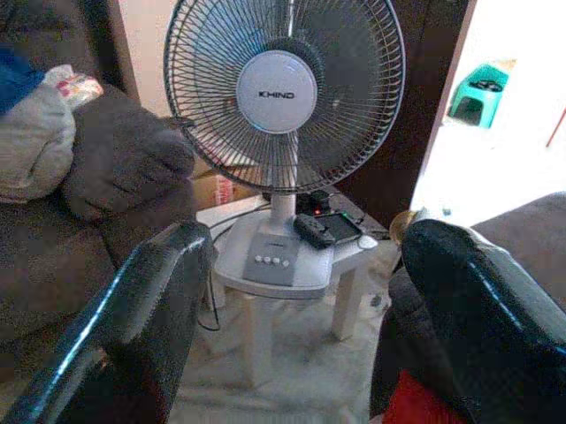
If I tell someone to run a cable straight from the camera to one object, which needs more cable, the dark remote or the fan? the dark remote
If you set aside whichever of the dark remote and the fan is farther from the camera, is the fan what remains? yes
